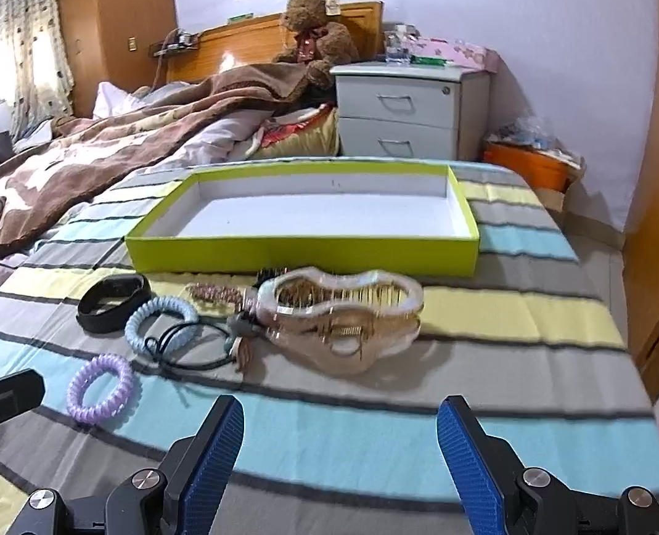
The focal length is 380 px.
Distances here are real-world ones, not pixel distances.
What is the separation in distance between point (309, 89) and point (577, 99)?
3.156 feet

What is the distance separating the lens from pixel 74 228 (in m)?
0.41

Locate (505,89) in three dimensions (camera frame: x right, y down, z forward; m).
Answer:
(0.645, -0.683, 1.197)

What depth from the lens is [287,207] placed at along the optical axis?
374 mm

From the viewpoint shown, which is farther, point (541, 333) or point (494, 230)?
point (494, 230)

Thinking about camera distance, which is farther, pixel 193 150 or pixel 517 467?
pixel 193 150

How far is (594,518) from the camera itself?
5.4cm

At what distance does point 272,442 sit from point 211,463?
92 millimetres

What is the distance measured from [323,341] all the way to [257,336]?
5.0cm

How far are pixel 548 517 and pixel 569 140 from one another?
4.850 ft

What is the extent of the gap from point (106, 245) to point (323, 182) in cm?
24.2

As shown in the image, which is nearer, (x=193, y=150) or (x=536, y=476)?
(x=536, y=476)

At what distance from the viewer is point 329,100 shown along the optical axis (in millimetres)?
1212

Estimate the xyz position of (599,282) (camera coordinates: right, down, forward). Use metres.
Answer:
(0.893, 0.026, 1.028)

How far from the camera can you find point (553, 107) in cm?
112.6

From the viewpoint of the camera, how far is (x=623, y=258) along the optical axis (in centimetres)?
111.0

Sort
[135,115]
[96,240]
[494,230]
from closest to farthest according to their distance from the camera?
[494,230]
[96,240]
[135,115]

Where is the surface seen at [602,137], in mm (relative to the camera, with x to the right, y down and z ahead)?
(980, -507, 1061)

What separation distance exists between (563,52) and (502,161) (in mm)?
515

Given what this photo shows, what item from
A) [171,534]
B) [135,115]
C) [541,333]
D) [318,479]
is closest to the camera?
[171,534]

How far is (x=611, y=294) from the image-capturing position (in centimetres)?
97.2

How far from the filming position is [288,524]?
131mm

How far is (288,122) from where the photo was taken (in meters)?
1.12
